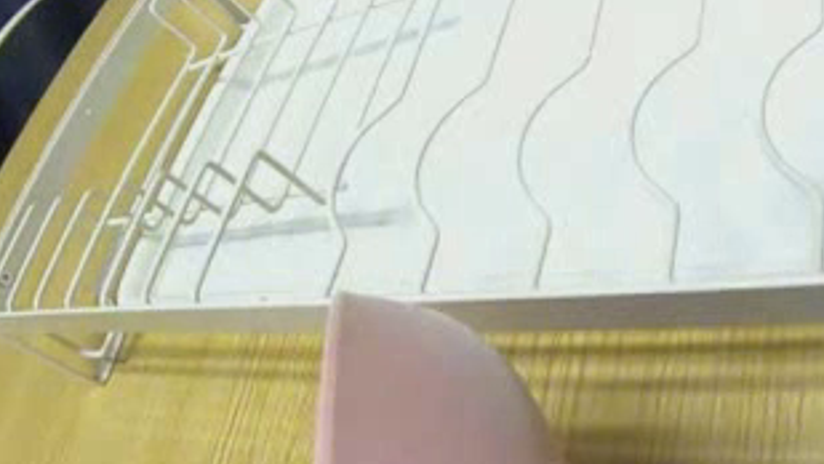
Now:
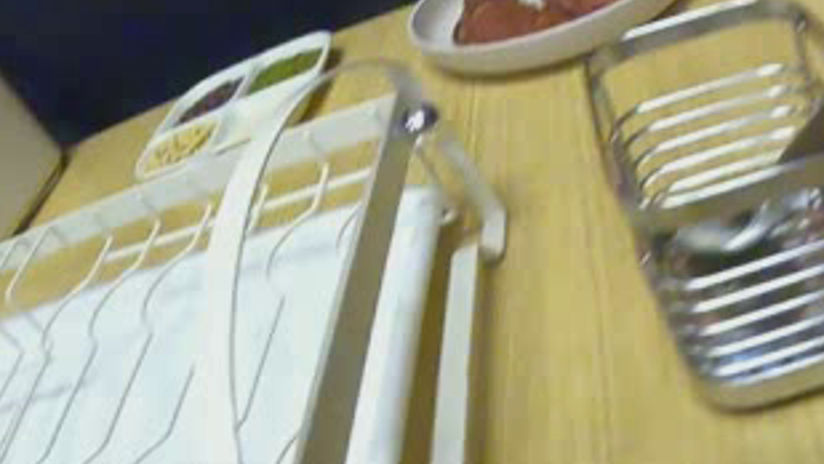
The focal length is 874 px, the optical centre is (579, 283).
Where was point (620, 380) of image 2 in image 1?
out of view
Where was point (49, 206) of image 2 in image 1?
out of view
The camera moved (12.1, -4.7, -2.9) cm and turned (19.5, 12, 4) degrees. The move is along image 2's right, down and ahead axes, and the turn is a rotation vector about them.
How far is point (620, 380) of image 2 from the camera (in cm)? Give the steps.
Same point in image 1: out of view, so can't triangulate
Estimated depth ≈ 28.7 cm
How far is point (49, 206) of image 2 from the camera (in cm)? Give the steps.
Same point in image 1: out of view, so can't triangulate
Estimated depth ≈ 64.4 cm
